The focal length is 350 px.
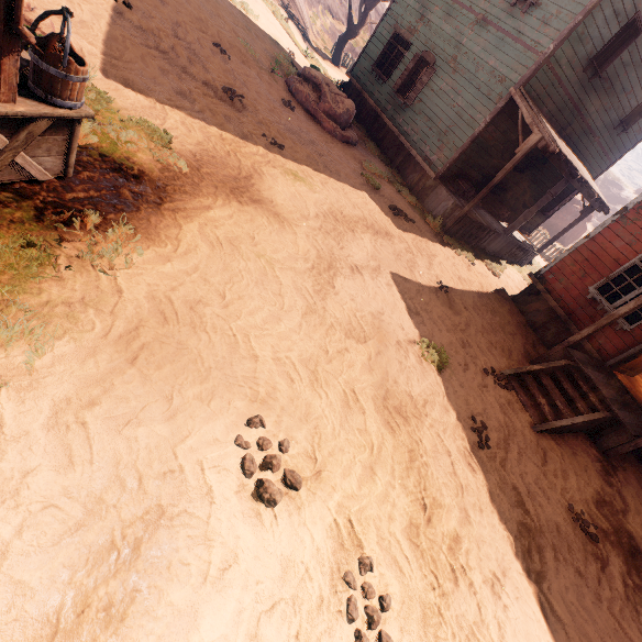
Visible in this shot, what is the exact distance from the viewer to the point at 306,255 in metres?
5.58

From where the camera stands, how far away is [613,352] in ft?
28.0

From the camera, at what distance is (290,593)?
8.46ft

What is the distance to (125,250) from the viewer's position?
368 centimetres

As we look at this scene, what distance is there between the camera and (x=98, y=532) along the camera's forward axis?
86.5 inches

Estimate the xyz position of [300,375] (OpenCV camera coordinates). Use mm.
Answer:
(-217, 588, 3876)

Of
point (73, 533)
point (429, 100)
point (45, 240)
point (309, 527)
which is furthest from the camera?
point (429, 100)

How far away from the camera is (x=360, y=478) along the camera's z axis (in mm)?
3527

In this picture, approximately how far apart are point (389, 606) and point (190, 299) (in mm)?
3270

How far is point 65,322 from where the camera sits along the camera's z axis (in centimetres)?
286

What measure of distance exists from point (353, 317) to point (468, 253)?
7.70m

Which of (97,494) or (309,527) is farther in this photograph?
(309,527)

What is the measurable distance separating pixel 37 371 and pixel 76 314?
56 centimetres

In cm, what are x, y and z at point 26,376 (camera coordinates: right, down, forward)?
(-203, 38, 248)

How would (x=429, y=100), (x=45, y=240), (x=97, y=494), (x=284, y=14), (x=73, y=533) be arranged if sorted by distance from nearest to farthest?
(x=73, y=533) < (x=97, y=494) < (x=45, y=240) < (x=429, y=100) < (x=284, y=14)

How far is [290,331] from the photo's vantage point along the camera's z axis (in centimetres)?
428

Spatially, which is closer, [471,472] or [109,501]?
[109,501]

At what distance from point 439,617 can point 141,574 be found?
2543mm

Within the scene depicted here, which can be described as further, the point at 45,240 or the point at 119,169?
the point at 119,169

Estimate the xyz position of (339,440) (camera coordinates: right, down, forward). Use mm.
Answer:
(192, 1218, 3648)

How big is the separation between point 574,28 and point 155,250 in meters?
12.0

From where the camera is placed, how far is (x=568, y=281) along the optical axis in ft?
31.7

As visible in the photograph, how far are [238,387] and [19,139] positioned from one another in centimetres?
292
